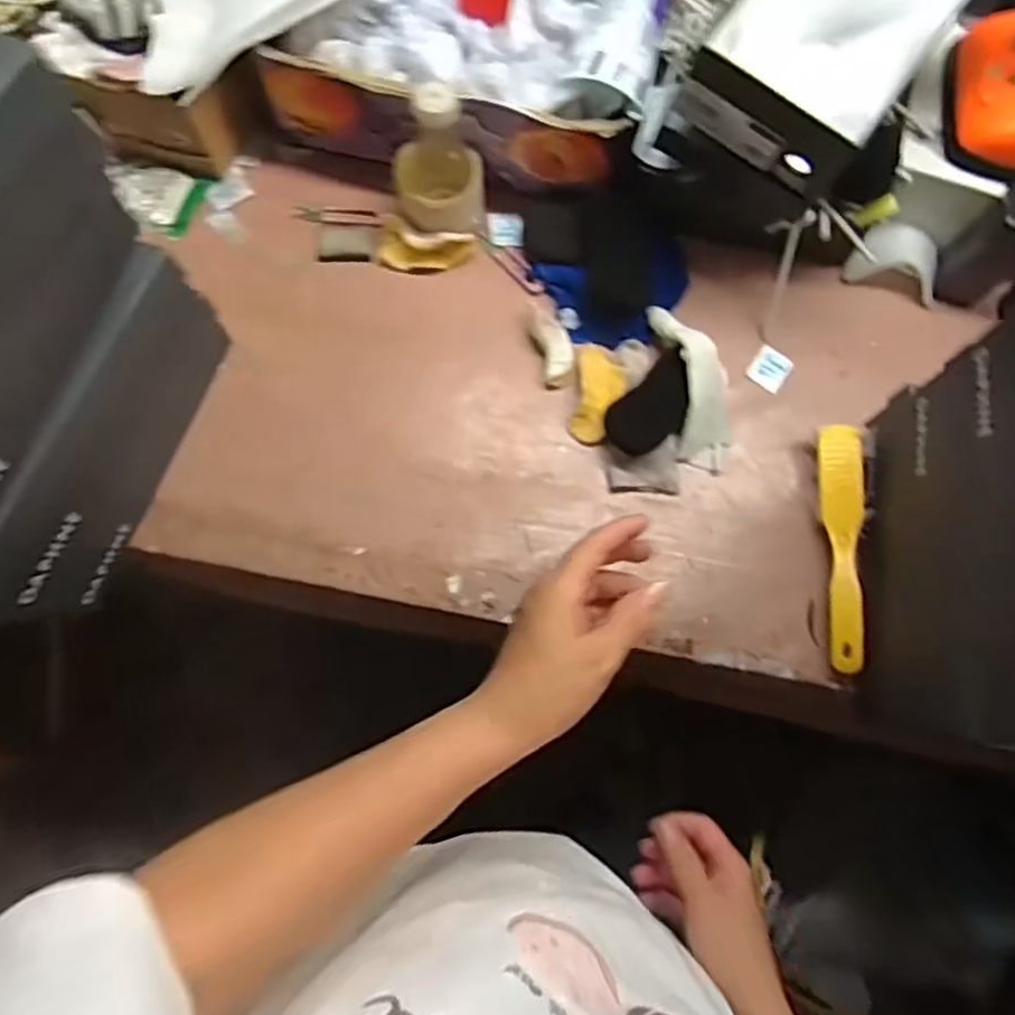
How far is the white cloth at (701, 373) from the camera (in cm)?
75.0
